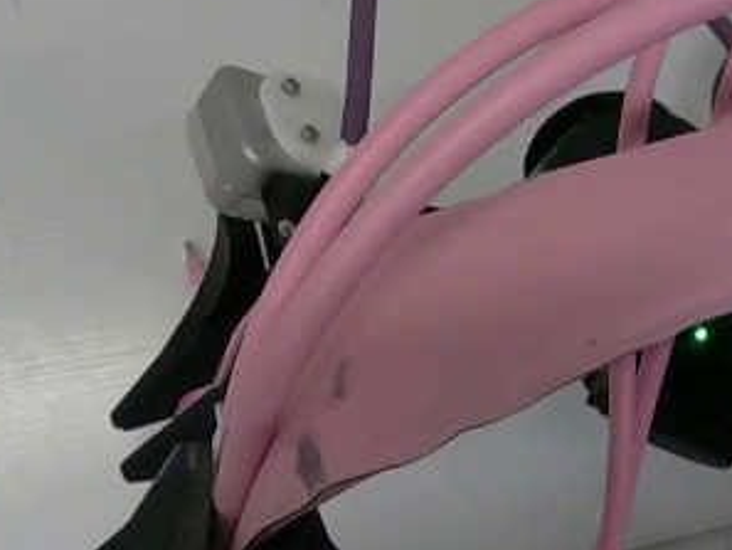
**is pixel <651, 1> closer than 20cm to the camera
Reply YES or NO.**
YES

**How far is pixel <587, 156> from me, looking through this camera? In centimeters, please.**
28.2cm

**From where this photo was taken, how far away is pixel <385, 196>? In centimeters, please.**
10.7cm

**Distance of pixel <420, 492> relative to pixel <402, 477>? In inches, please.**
0.5in

